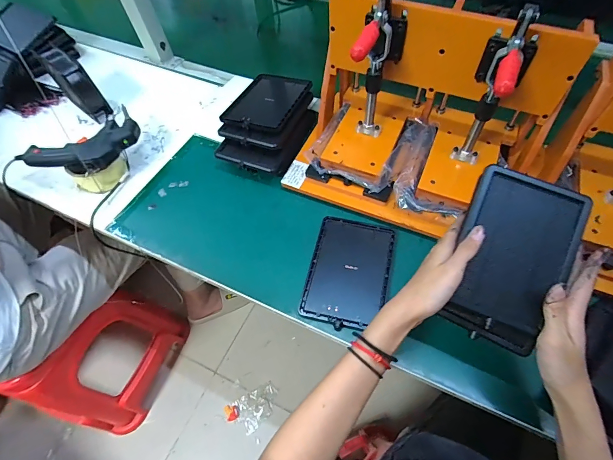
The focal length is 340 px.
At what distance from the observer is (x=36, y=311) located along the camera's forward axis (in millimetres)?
685

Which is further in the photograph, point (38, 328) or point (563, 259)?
point (38, 328)

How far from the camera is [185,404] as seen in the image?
114.6 cm

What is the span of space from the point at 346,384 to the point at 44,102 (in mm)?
844

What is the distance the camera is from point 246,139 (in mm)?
578

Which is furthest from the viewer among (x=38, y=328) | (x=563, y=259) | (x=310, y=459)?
(x=38, y=328)

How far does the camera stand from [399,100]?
685 millimetres

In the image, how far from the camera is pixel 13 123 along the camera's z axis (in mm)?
733

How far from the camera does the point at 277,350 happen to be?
3.753 ft

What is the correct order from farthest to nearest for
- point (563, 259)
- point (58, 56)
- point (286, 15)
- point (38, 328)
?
point (286, 15), point (38, 328), point (58, 56), point (563, 259)

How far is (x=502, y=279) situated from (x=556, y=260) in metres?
0.058

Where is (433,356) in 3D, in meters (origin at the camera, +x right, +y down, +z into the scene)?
(0.169, 0.165, 0.442)

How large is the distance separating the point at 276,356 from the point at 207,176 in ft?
2.400

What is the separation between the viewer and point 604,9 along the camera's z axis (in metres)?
0.697

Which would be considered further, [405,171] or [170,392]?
[170,392]

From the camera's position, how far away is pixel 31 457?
1079 mm

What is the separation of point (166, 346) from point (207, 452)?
0.345m

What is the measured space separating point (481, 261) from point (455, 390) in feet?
0.589

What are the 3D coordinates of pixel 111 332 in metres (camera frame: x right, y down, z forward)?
(-0.698, 0.369, 1.283)

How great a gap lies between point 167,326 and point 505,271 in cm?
107.9

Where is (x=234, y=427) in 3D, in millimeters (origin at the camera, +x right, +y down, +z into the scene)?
(-218, 608, 1082)

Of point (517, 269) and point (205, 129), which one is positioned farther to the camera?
point (205, 129)

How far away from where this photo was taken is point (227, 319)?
120.6cm
